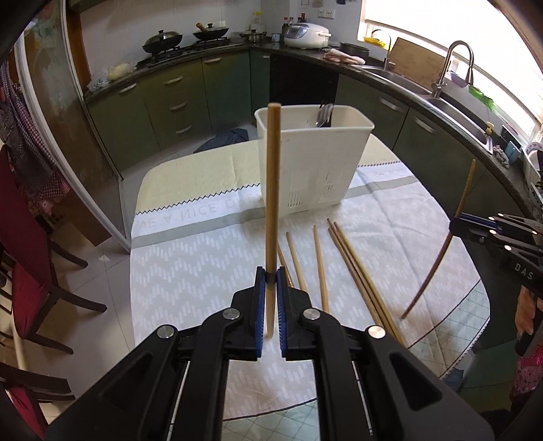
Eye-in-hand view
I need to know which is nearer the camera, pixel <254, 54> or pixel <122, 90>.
Pixel <122, 90>.
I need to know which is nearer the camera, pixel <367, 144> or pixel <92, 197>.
Pixel <367, 144>.
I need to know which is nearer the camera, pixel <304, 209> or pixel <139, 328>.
Pixel <139, 328>.
